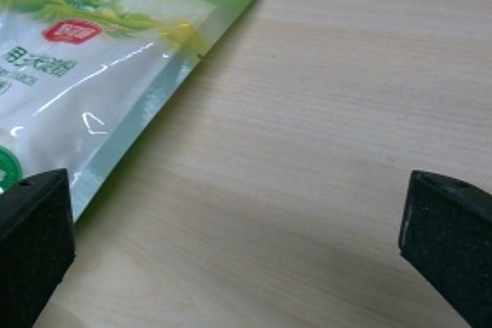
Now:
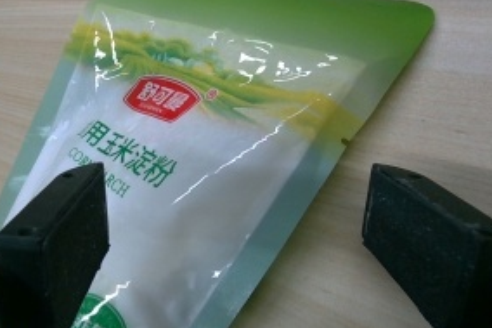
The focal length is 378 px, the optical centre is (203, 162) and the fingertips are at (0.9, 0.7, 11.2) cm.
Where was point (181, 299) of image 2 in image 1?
[69, 158]
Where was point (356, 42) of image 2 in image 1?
out of view
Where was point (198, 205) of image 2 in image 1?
[90, 89]
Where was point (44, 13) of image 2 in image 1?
out of view
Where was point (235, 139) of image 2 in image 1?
[123, 49]
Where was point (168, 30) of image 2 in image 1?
out of view
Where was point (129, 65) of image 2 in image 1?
[50, 11]
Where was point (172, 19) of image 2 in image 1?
out of view
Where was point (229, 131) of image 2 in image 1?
[120, 45]
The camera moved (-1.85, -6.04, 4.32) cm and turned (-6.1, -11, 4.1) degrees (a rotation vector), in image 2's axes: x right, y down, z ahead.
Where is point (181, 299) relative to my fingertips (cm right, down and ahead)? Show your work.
In image 1: (69, 158)
Lens distortion: small
Without the rotation = (69, 158) rotated by (6.1, 11, -4.1) degrees = (145, 125)
Disparity in y = 125 - 299 = -174 px
Pixels from centre = 125 - 162 = -37 px
Depth = (focal length × move down - pixels from centre × move ahead) / disparity = (378 × (-6.04) - (-37) × 4.32) / (-174) = (-2283.12 - (-159.84)) / (-174) = -2123.28 / (-174) = 12.2 cm
Right of the camera = (x - centre x) × depth / focal length = (181 - 203) × 12.2 / 378 = -0.7 cm
Down from the camera = (y - centre y) × depth / focal length = (299 - 162) × 12.2 / 378 = 4.4 cm
From the fingertips = (right, down, depth) - fingertips = (-0.7, 4.4, 12.2) - (0.9, 0.7, 11.2) = (-1.6, 3.7, 1.0) cm
Would the fingertips close on that exact spot? no
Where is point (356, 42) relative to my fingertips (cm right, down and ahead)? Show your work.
In image 1: out of view, so can't triangulate
Depth by eye ≈ 12.5 cm
Right of the camera = (x - centre x) × depth / focal length = (356 - 203) × 12.5 / 378 = 5.1 cm
Down from the camera = (y - centre y) × depth / focal length = (42 - 162) × 12.5 / 378 = -4.0 cm
From the fingertips = (right, down, depth) - fingertips = (5.1, -4.0, 12.5) - (0.9, 0.7, 11.2) = (4.2, -4.7, 1.3) cm
Would the fingertips close on that exact spot? no
